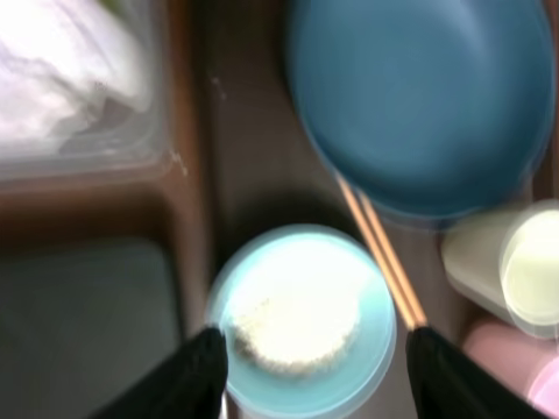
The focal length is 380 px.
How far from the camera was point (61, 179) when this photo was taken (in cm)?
25.5

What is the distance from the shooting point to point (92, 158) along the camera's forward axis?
25.6 cm

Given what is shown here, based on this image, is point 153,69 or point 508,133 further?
point 508,133

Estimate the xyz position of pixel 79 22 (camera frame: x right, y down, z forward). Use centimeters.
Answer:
(-10.6, -10.0, 21.1)

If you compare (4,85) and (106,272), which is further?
(106,272)

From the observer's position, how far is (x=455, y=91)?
30.2 cm

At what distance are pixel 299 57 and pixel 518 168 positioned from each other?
17.9cm

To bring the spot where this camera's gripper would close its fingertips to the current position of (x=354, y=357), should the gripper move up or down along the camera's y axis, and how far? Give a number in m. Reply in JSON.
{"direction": "down", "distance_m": 0.073}

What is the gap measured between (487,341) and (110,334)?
0.949ft

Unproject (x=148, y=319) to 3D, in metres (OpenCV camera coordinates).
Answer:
(-0.089, 0.076, 0.267)

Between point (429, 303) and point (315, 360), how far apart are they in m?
0.11

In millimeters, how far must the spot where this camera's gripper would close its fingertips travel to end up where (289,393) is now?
187

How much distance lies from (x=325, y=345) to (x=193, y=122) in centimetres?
18.5

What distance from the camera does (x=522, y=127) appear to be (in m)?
0.27

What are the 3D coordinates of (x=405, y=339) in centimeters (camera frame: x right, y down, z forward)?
(10.5, 10.8, 30.5)

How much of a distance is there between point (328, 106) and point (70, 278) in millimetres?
213

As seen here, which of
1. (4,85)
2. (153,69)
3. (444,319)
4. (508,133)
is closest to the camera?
(4,85)

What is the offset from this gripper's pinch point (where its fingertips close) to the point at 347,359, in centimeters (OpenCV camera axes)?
(4.2, 7.5, 17.6)

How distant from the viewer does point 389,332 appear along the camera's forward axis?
0.822ft

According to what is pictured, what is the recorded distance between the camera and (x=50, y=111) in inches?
9.28

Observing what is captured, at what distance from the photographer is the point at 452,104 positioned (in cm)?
30.1

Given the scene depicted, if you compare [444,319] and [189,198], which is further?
[444,319]

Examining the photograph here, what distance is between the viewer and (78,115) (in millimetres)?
241

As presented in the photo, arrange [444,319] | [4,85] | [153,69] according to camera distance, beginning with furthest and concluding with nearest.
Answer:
[444,319] → [153,69] → [4,85]

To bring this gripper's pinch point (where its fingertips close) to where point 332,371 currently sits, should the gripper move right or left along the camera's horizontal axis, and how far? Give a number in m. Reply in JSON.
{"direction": "right", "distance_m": 0.031}

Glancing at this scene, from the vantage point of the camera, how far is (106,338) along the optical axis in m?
0.26

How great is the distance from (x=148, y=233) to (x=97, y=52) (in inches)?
4.49
